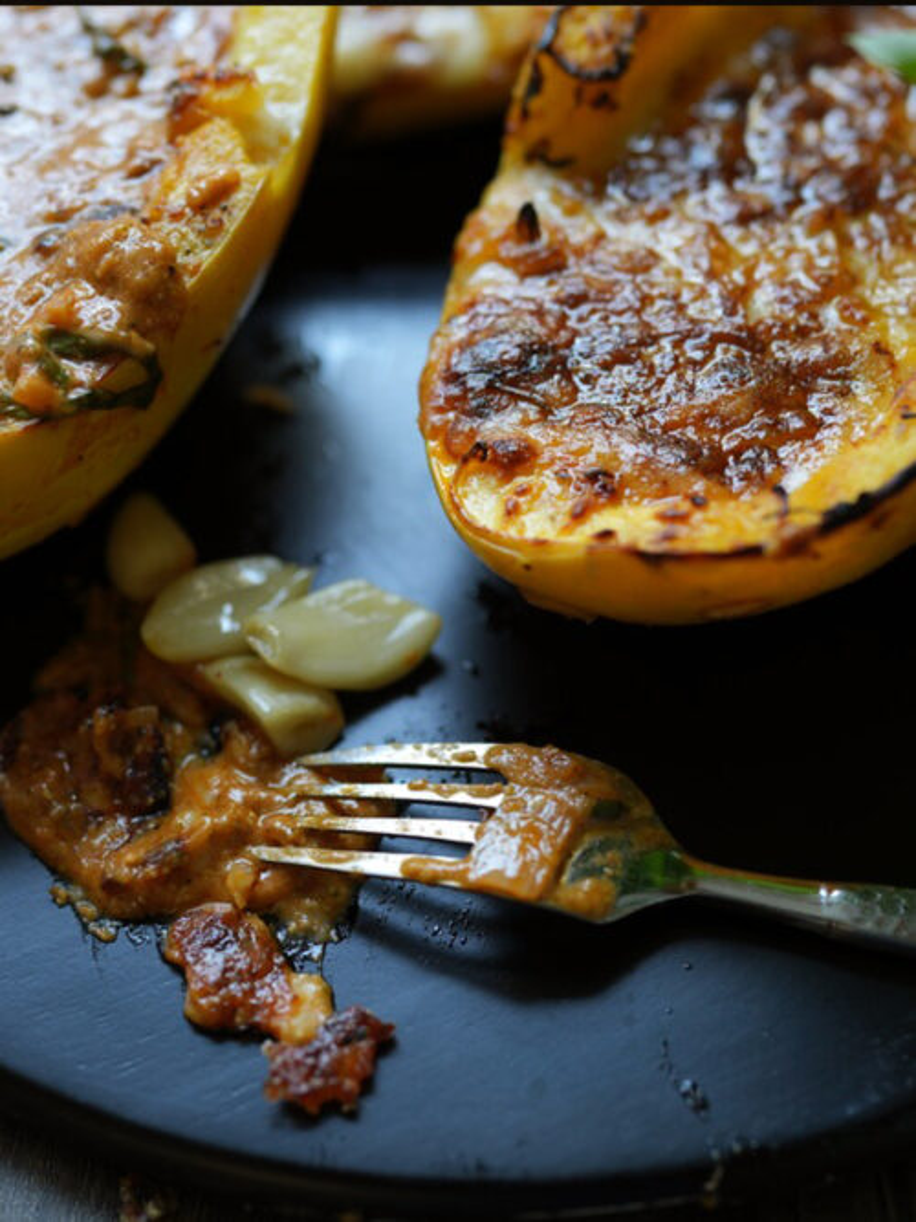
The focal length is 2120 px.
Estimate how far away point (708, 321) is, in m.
0.313
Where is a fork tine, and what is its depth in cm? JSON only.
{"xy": [403, 792], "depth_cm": 29.5}
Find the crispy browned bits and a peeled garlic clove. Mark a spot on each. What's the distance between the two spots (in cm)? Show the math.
Crispy browned bits: pixel (328, 1061), depth ≈ 27.3 cm
Peeled garlic clove: pixel (345, 636), depth ≈ 31.6 cm
Gap in the image plane ≈ 5.4 cm
Depth gap = 31.6 - 27.3 = 4.3 cm
Total distance = √(gap in the image plane² + depth gap²) = √(5.4² + 4.3²) = 6.9 cm
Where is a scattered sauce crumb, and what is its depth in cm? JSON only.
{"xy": [242, 975], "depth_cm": 28.2}
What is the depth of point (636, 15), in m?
0.342
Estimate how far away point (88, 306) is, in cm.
29.9
